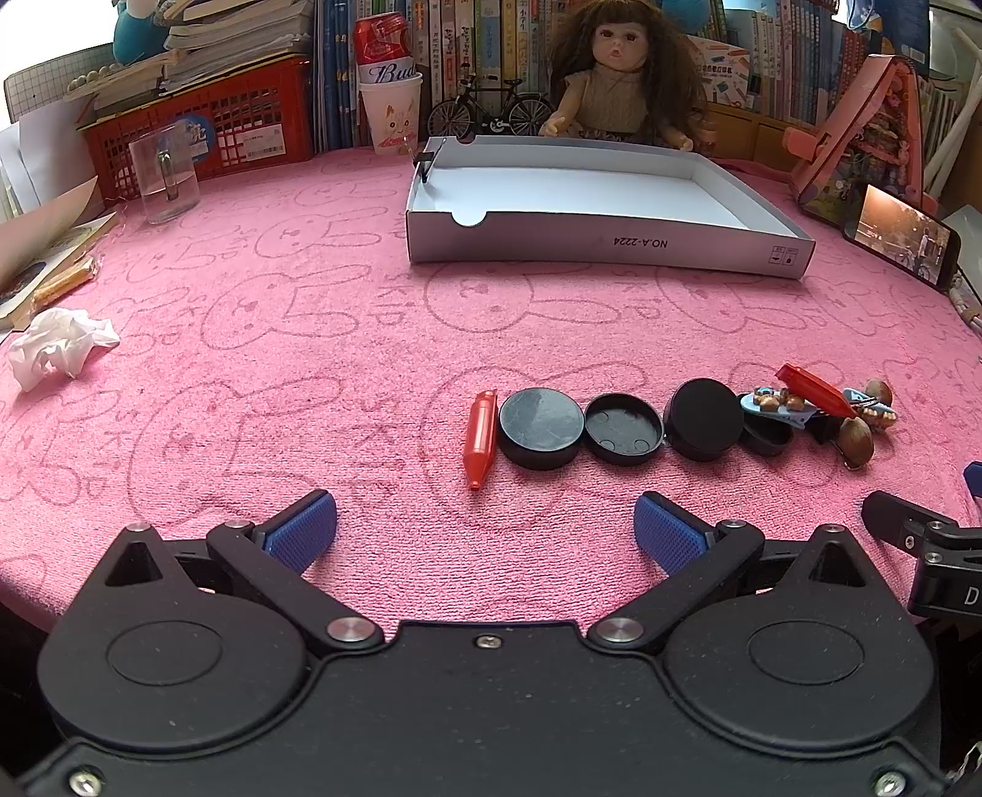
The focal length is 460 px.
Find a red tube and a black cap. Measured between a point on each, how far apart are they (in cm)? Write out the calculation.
Red tube: pixel (482, 424), depth ≈ 17.2 cm
Black cap: pixel (540, 424), depth ≈ 17.3 cm
Offset across the image ≈ 2.2 cm
Depth offset = 17.3 - 17.2 = 0.1 cm
Straight-line distance = √(offset across the image² + depth offset²) = √(2.2² + 0.1²) = 2.2 cm
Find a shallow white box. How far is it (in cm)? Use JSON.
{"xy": [496, 197], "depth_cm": 36.8}
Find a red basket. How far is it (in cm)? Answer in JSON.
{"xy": [267, 95], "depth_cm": 45.2}
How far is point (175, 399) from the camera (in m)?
0.19
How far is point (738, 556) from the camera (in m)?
0.08
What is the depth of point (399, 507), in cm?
15.7
